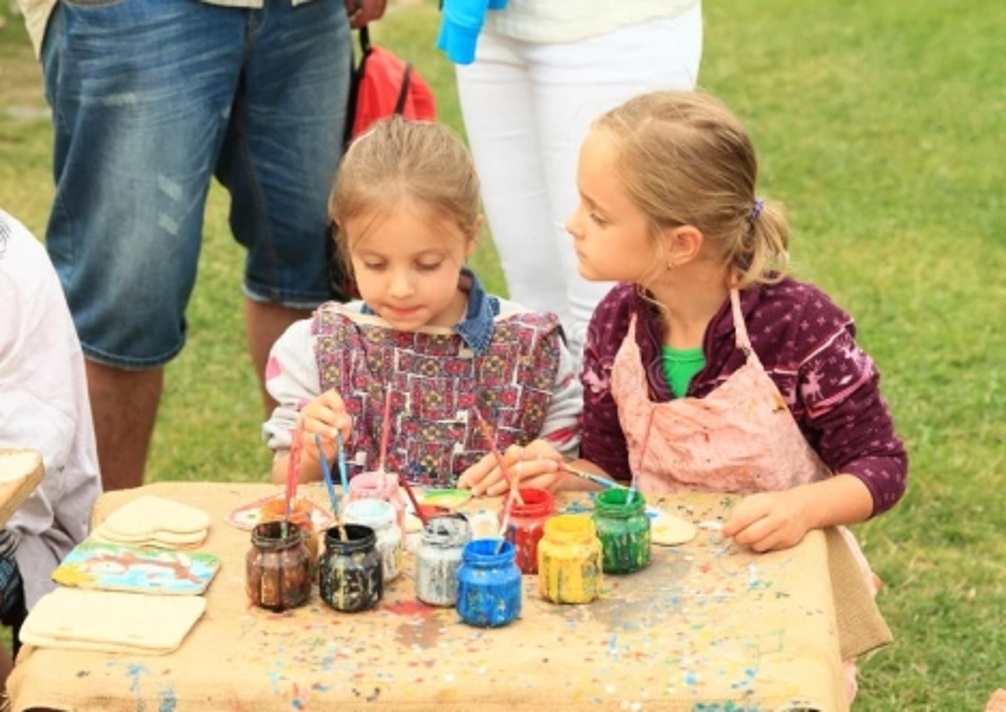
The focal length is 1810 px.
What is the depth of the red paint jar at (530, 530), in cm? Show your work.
Edge pixels: (546, 491), (522, 573)
Real span across the view ~ 11.5 cm
Apparent span = sqrt((546 - 522)**2 + (573 - 491)**2) = 85 px
Distance from the camera = focal length * real span / apparent span = 1810 * 11.5 / 85 = 244.9 cm
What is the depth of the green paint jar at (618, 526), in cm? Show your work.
Edge pixels: (615, 488), (632, 573)
Real span across the view ~ 11.3 cm
Apparent span = sqrt((632 - 615)**2 + (573 - 488)**2) = 87 px
Distance from the camera = focal length * real span / apparent span = 1810 * 11.3 / 87 = 235.1 cm
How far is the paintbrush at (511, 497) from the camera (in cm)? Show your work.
Edge pixels: (498, 453), (497, 553)
Real span across the view ~ 13.7 cm
Apparent span = sqrt((498 - 497)**2 + (553 - 453)**2) = 100 px
Distance from the camera = focal length * real span / apparent span = 1810 * 13.7 / 100 = 248.0 cm
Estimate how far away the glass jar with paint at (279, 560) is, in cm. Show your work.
Edge pixels: (279, 520), (279, 611)
Real span across the view ~ 11.4 cm
Apparent span = 611 - 520 = 91 px
Distance from the camera = focal length * real span / apparent span = 1810 * 11.4 / 91 = 226.7 cm
